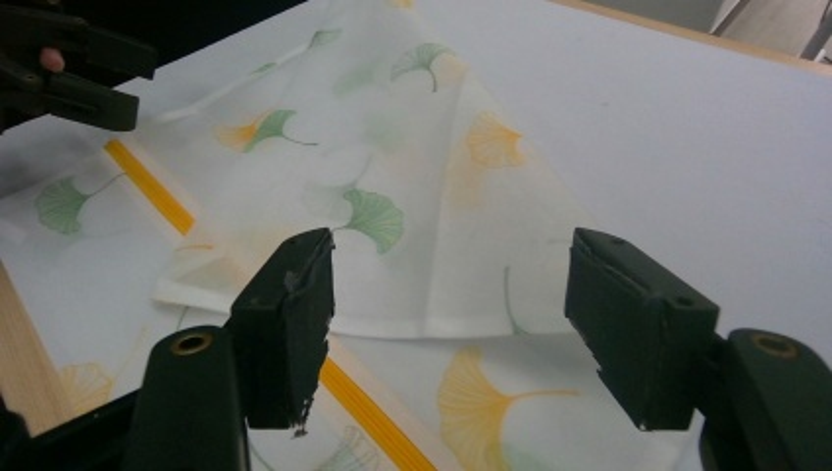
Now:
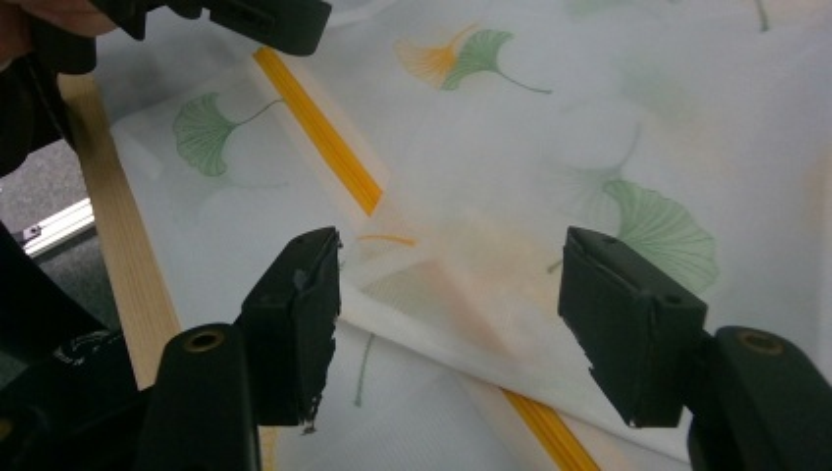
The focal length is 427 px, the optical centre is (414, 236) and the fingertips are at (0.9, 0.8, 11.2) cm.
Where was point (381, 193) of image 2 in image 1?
[194, 221]
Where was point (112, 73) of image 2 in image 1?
out of view
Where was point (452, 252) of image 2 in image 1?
[241, 249]
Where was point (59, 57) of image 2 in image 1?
out of view
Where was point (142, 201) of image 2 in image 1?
[8, 260]
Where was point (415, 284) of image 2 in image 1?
[213, 271]
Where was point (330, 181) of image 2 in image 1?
[159, 220]
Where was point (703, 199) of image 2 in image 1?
[401, 192]
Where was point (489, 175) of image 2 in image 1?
[271, 200]
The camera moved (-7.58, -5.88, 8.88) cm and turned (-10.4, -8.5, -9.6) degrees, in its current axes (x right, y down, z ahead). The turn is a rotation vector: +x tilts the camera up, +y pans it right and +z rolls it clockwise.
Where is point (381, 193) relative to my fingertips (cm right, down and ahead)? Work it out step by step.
Match in image 1: (194, 221)
Lens distortion: small
With the camera's turn undone = (194, 221) rotated by (10.4, 8.5, 9.6) degrees = (275, 115)
Shift in x = 275 - 381 = -106 px
Pixels from centre = 275 - 414 = -139 px
Depth = (focal length · move right - pixels from centre · move ahead) / shift = (427 · (-7.58) - (-139) · 8.88) / (-106) = (-3236.66 - (-1234.32)) / (-106) = -2002.34 / (-106) = 18.9 cm
Right of the camera = (x - centre x) · depth / focal length = (381 - 414) · 18.9 / 427 = -1.5 cm
Down from the camera = (y - centre y) · depth / focal length = (193 - 236) · 18.9 / 427 = -1.9 cm
Offset = (right, down, depth) - fingertips = (-1.5, -1.9, 18.9) - (0.9, 0.8, 11.2) = (-2.4, -2.7, 7.7) cm
Between the fingers? no
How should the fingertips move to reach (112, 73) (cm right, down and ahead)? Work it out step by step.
Match in image 1: out of view, so can't triangulate
Depth ≈ 25.3 cm
Right of the camera ≈ -18.1 cm
Down from the camera ≈ -9.8 cm
Offset = (right, down, depth) - fingertips = (-18.1, -9.8, 25.3) - (0.9, 0.8, 11.2) = (-19.0, -10.6, 14.1) cm
Between the fingers? no
